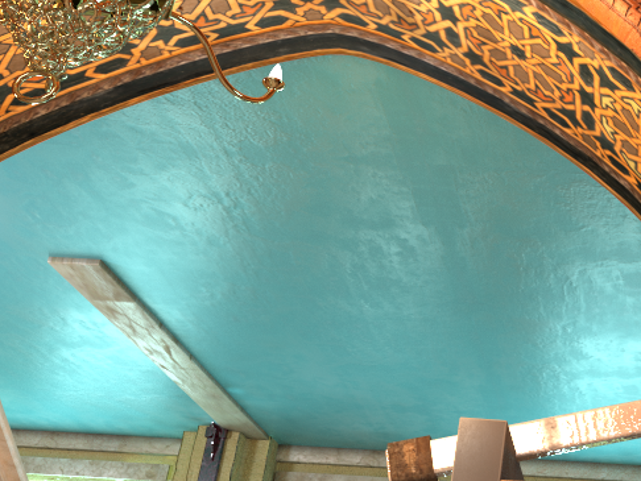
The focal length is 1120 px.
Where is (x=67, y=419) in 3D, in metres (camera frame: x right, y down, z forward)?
(-2.32, 1.75, 11.82)

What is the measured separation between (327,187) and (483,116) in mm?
1263

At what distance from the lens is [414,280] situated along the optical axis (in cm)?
757

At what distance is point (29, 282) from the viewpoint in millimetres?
8712

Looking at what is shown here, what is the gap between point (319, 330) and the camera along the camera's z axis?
341 inches

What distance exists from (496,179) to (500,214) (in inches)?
15.3

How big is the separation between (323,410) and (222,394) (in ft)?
2.88

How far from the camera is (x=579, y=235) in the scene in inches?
259

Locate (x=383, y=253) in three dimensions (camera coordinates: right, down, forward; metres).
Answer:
(0.39, 0.08, 7.29)

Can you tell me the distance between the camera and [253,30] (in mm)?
5222

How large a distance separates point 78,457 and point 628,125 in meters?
9.11

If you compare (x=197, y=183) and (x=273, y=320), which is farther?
(x=273, y=320)

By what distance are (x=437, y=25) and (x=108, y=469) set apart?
824cm

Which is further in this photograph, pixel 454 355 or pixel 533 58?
pixel 454 355

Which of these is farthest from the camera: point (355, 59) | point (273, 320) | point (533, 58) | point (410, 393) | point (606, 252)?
point (410, 393)

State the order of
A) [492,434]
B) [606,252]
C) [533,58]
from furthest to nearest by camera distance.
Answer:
[606,252], [533,58], [492,434]

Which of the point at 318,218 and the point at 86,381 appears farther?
the point at 86,381

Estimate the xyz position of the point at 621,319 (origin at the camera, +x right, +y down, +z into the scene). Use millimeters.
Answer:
(2030, 523, 7563)

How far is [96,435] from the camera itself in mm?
12151

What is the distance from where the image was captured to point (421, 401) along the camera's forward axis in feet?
32.1

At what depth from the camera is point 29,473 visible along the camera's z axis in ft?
39.9

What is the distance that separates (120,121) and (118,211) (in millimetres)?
1088

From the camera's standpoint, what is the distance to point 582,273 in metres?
7.04
